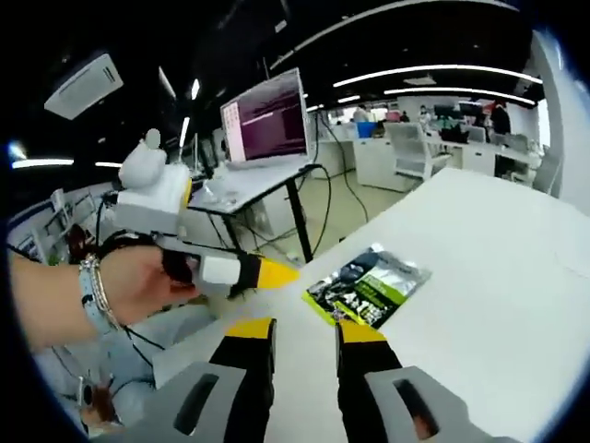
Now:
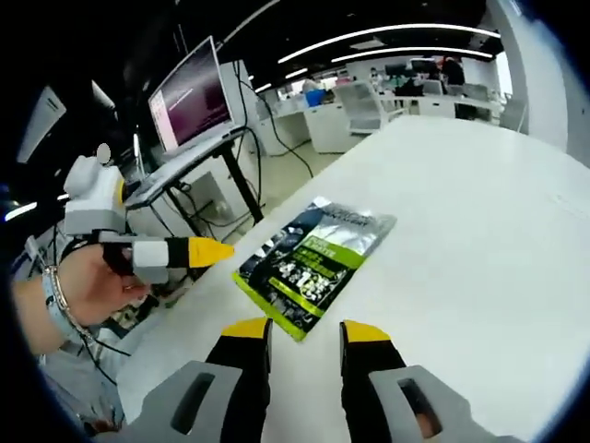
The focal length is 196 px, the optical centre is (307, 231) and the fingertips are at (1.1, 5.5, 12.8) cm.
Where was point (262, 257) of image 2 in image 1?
[328, 283]
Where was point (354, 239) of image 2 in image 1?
[400, 283]
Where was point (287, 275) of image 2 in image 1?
[349, 301]
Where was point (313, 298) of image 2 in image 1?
[369, 321]
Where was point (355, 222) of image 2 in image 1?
[402, 270]
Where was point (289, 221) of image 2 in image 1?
[352, 259]
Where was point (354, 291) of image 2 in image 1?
[396, 320]
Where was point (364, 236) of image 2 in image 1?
[407, 282]
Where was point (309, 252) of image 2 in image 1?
[367, 287]
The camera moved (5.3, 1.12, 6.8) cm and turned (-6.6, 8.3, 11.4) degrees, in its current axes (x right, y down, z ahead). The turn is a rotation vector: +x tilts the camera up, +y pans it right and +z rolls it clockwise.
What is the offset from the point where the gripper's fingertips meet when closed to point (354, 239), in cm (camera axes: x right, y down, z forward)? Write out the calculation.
Same point in image 1: (400, 283)
Lens distortion: too large to triangulate
Depth by eye ≈ 19.5 cm
Right of the camera ≈ 4.8 cm
Down from the camera ≈ 0.9 cm
From the fingertips = (right, down, depth) − fingertips = (4.8, 0.9, 19.5) − (1.1, 5.5, 12.8) = (3.7, -4.6, 6.7) cm
Would closing now pinch that exact spot? no
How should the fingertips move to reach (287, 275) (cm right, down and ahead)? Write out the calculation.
Same point in image 1: (349, 301)
Lens distortion: too large to triangulate
Depth by eye ≈ 18.3 cm
Right of the camera = (x − centre x) × depth / focal length = (287 − 307) × 18.3 / 196 = -1.9 cm
Down from the camera = (y − centre y) × depth / focal length = (275 − 231) × 18.3 / 196 = 4.1 cm
From the fingertips = (right, down, depth) − fingertips = (-1.9, 4.1, 18.3) − (1.1, 5.5, 12.8) = (-3.0, -1.4, 5.5) cm
Would closing now pinch that exact spot? no
